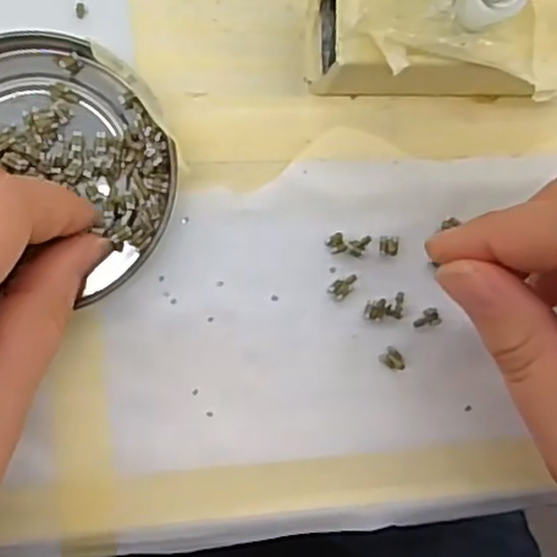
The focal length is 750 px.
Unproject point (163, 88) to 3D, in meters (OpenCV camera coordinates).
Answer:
(-0.035, -0.058, 0.223)

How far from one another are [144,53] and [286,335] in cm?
9.5

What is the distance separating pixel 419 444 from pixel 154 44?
0.145 m

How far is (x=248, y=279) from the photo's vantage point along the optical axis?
0.739 ft

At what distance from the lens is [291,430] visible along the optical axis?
227 mm

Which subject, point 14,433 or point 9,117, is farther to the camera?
point 9,117

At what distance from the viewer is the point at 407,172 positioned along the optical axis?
0.759 feet

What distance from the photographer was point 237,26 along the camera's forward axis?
0.740 ft

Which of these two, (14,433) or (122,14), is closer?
(14,433)

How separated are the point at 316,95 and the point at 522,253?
0.085 m

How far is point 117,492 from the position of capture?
0.721 ft

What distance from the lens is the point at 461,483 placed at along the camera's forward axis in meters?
0.233

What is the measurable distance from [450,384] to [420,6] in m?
0.111

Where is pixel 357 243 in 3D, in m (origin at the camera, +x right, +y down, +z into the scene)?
(0.023, -0.011, 0.225)

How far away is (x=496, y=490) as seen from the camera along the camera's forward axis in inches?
9.16

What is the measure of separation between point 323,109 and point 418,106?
3.0 cm

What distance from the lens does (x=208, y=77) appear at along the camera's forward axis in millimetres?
225

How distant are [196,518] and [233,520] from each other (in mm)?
11

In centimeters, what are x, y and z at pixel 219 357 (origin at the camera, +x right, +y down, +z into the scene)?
(-1.8, 2.3, 22.3)

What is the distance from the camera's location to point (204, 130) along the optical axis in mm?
225
